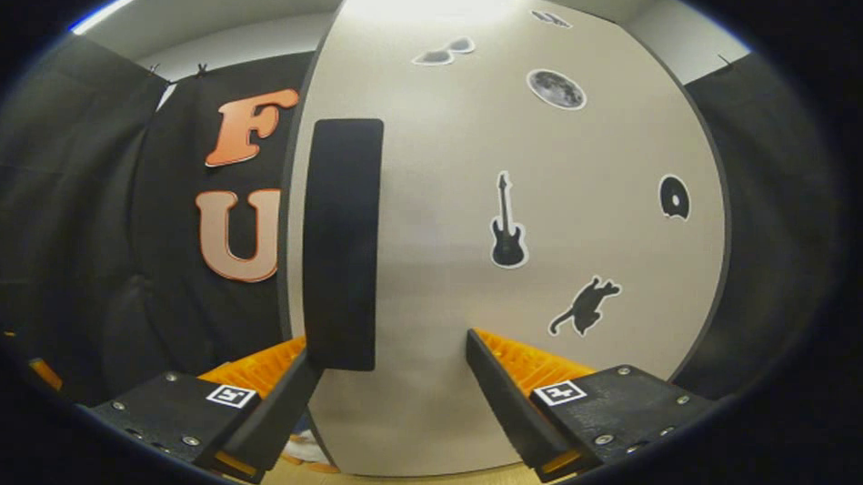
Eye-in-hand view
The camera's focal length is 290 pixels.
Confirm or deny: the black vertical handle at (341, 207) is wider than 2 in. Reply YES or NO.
NO
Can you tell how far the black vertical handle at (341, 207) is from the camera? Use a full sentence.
Along the camera's viewing axis, the black vertical handle at (341, 207) is 118 mm out.
